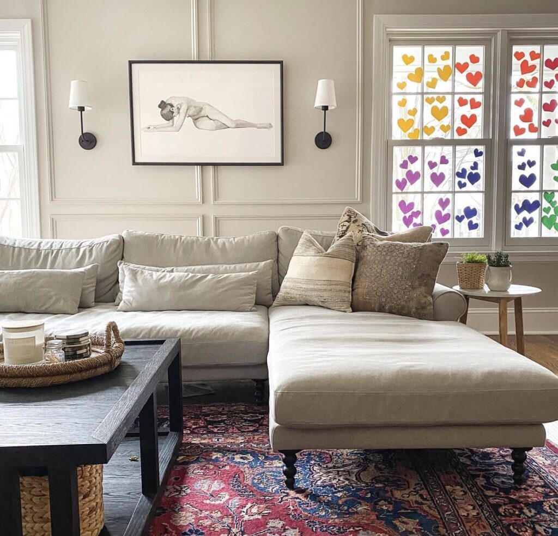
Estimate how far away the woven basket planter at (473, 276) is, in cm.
319.3
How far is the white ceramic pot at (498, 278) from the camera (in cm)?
316.0
